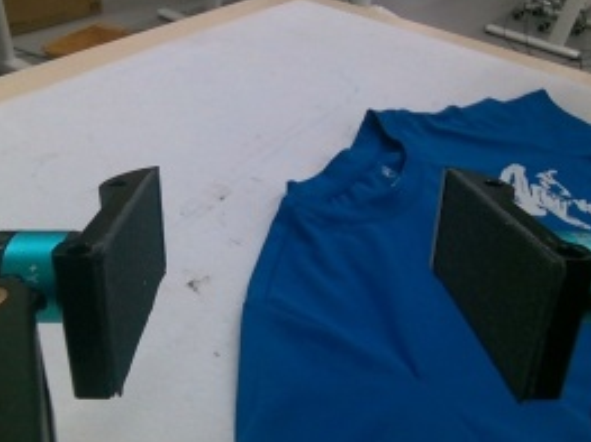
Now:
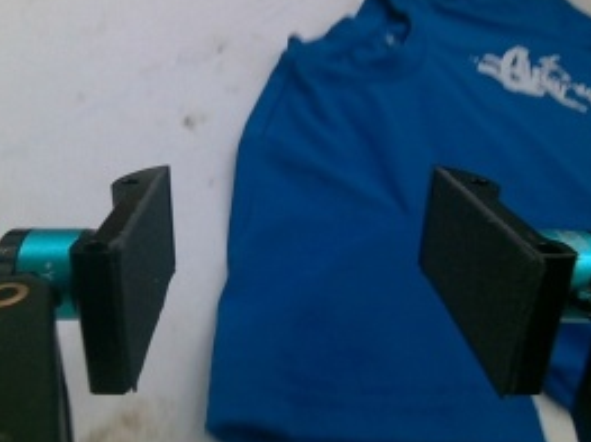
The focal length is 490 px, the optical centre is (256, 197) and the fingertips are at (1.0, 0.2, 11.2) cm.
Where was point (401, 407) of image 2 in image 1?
out of view
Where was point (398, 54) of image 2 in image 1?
[396, 188]
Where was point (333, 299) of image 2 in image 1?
out of view
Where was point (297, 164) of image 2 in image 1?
[302, 326]
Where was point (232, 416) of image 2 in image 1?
out of view
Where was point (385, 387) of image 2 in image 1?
out of view
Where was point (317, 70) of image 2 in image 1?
[317, 214]
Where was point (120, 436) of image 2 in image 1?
out of view
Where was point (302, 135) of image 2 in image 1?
[305, 290]
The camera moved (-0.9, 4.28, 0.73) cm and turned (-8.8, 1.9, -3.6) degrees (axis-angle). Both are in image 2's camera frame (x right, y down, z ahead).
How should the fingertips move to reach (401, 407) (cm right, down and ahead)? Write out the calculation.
In image 1: out of view, so can't triangulate
Depth by eye ≈ 17.1 cm
Right of the camera = (x − centre x) × depth / focal length = (401 − 256) × 17.1 / 490 = 5.1 cm
Down from the camera = (y − centre y) × depth / focal length = (407 − 197) × 17.1 / 490 = 7.3 cm
From the fingertips = (right, down, depth) − fingertips = (5.1, 7.3, 17.1) − (1.0, 0.2, 11.2) = (4.1, 7.1, 5.9) cm
Would the fingertips close on that exact spot? no
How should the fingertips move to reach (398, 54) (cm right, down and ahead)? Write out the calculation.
In image 1: (396, 188)
Lens distortion: small
Corrected for the turn = (396, 188) rotated by (8.8, -1.9, 3.6) degrees = (383, 121)
Shift in y = 121 − 54 = 67 px
Pixels from centre = 121 − 197 = -76 px
Depth = (focal length × move down − pixels from centre × move ahead) / shift = (490 × 4.28 − (-76) × 0.73) / 67 = (2097.2 − (-55.48)) / 67 = 2152.68 / 67 = 32.1 cm
Right of the camera = (x − centre x) × depth / focal length = (398 − 256) × 32.1 / 490 = 9.3 cm
Down from the camera = (y − centre y) × depth / focal length = (54 − 197) × 32.1 / 490 = -9.4 cm
From the fingertips = (right, down, depth) − fingertips = (9.3, -9.4, 32.1) − (1.0, 0.2, 11.2) = (8.3, -9.6, 20.9) cm
Would the fingertips close on that exact spot? no
